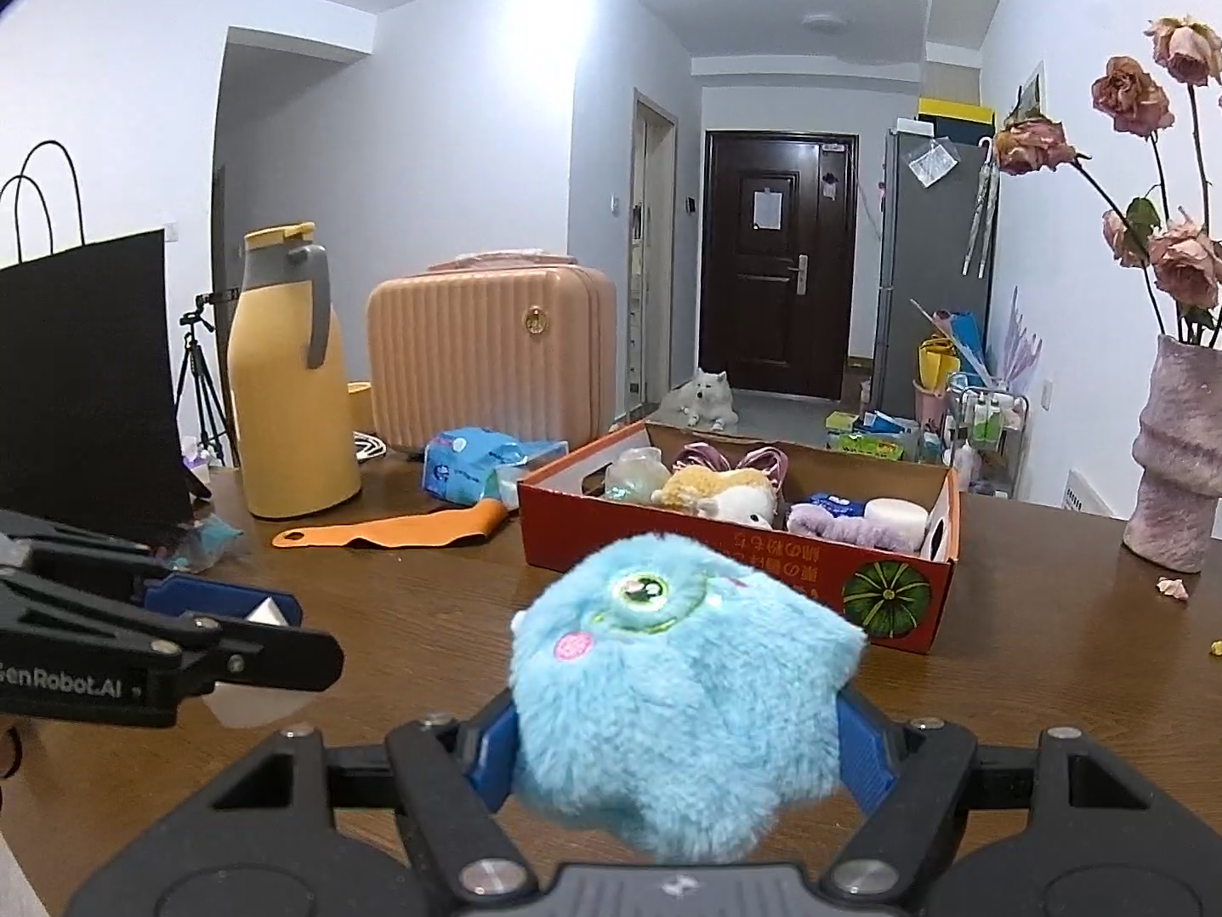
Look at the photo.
Question: Cutting a taut straight cable from the camera to each object, which object, the blue plush or the blue packet at [465, 460], gets the shorter cable?
Answer: The blue plush.

Question: If the camera were level and pointing due south, would the red box at [890, 595] be toward the east or west?
Answer: West.

Question: Someone directly behind the camera, looking where it looks, wants to face the red box at [890, 595]. Should they turn left or right?
Answer: Right.

Question: If the arm picks up objects in order from the right of the image to the left, which does it grab first, the blue packet at [465, 460] or the blue plush?
Answer: The blue plush.

Question: Which of the blue plush or the blue packet at [465, 460] has the larger y coordinate if y increases upward in the image?
Answer: The blue packet.

Question: If detections are sorted by top-left-origin y in descending order, which comes first, the blue plush or the blue packet at [465, 460]?
Answer: The blue plush.

